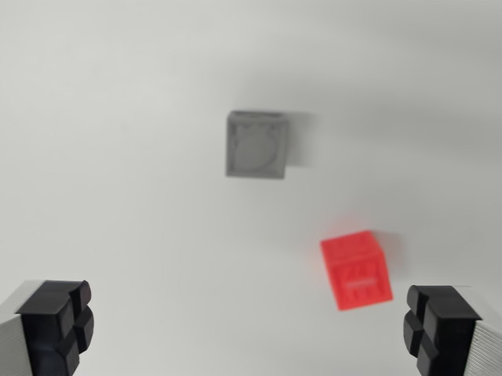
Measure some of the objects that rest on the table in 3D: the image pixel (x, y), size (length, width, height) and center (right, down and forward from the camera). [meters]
red cube: [358, 273]; [0.056, 0.054, 0.054]; [0.105, 0.081, 0.405] m

